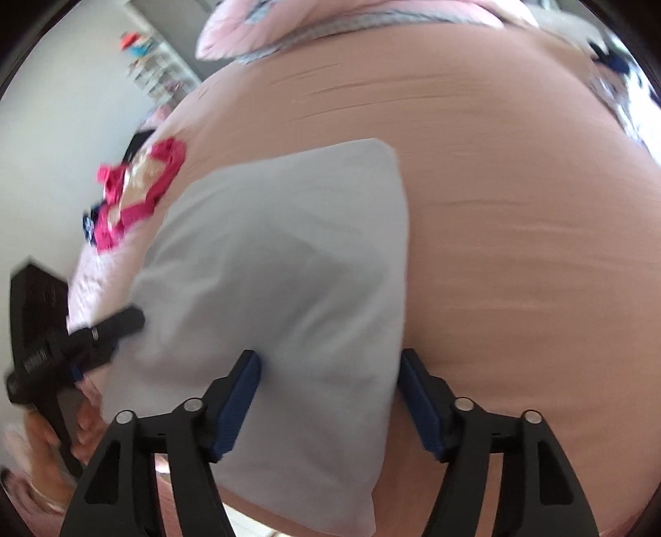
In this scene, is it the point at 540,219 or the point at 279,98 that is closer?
the point at 540,219

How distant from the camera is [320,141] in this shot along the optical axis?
0.194 m

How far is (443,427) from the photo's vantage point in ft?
0.204

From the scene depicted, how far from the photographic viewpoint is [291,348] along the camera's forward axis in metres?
0.112

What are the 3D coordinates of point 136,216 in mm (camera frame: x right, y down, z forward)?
(-268, -100, 271)

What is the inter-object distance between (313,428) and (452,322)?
76 mm

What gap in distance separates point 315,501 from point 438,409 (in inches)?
3.08

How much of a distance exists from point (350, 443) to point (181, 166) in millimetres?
401

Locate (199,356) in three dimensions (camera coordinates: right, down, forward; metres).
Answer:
(-0.072, 0.038, 0.125)

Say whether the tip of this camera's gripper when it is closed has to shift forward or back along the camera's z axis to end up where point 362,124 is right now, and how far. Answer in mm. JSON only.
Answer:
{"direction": "forward", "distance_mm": 54}

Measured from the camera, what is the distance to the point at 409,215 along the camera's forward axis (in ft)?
0.432

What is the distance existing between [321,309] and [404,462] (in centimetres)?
7.8

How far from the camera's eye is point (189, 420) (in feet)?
0.201

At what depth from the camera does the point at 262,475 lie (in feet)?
0.333

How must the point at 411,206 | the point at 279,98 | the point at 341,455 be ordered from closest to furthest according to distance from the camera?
the point at 341,455 < the point at 411,206 < the point at 279,98

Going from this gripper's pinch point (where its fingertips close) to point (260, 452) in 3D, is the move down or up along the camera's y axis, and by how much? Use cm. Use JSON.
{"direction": "down", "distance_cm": 4.6}

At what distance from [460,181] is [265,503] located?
212 mm

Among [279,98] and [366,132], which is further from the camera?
[279,98]

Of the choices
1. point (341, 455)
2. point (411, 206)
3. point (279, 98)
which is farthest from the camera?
point (279, 98)

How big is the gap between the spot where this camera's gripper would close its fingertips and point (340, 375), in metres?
0.029

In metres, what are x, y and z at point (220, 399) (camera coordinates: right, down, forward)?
(-0.036, 0.037, 0.075)

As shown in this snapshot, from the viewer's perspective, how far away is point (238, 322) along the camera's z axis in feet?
0.405

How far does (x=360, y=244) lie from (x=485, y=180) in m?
0.090

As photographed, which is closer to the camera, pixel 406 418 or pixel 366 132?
pixel 406 418

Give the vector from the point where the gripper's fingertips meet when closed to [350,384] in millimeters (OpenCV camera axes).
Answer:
(7, 2, -31)

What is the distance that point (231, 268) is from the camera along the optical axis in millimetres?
130

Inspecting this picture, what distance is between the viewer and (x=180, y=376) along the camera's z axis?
12.6 cm
